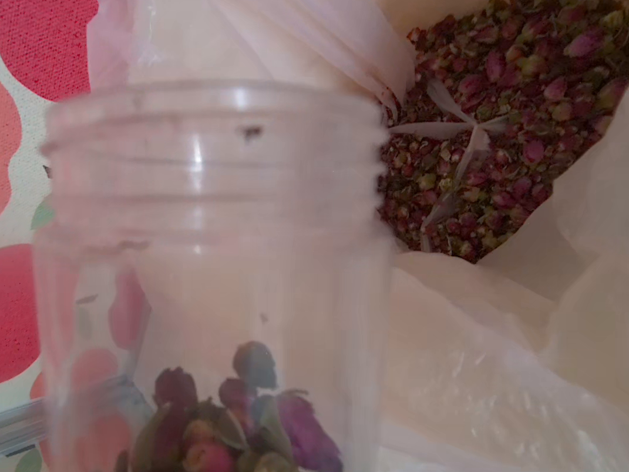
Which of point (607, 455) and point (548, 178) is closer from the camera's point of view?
point (607, 455)

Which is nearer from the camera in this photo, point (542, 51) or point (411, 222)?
point (542, 51)

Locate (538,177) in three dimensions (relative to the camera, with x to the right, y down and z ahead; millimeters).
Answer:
(141, -35, 311)

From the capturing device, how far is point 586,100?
0.285 m

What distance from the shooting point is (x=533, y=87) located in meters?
0.301

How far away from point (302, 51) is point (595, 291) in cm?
19.2

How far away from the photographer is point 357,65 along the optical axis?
294mm

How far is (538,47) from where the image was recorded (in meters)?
0.297

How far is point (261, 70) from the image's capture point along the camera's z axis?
0.702ft

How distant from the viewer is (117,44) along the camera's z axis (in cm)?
16.6

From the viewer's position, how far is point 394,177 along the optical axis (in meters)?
0.360

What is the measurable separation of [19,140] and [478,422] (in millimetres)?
421

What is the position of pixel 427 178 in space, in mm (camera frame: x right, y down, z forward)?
(80, -40, 338)

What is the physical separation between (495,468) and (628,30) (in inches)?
10.27

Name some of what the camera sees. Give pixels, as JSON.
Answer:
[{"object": "clear lidless jar", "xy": [211, 260]}]

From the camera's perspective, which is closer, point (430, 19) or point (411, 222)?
point (430, 19)

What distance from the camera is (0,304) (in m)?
0.377

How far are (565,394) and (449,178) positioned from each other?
23.8cm
